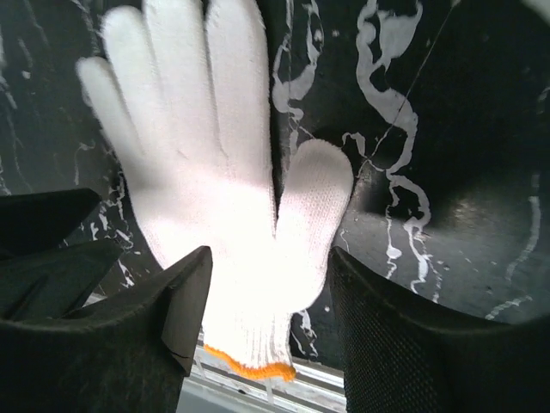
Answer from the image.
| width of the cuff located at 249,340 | 0.047 m. |
